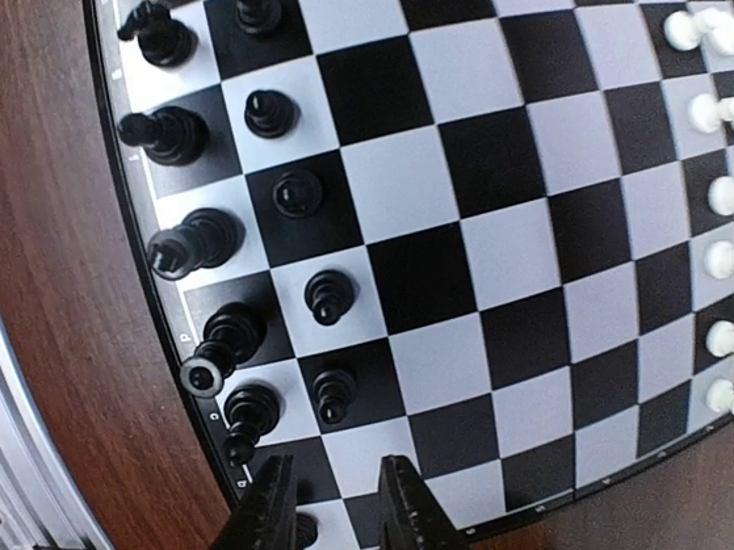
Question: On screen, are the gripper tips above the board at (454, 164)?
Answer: No.

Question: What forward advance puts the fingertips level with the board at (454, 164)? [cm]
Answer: Approx. 7.3 centimetres.

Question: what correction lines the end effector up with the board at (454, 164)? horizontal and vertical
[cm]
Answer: Jog 3.8 centimetres right and 5.4 centimetres up.

